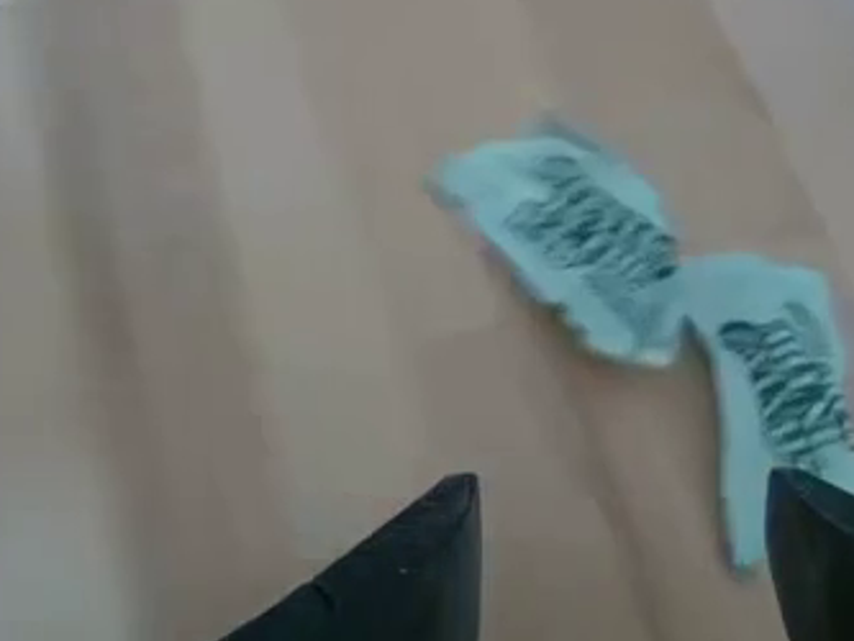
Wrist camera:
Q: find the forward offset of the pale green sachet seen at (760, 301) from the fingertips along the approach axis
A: 2 in.
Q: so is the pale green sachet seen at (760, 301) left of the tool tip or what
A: No.
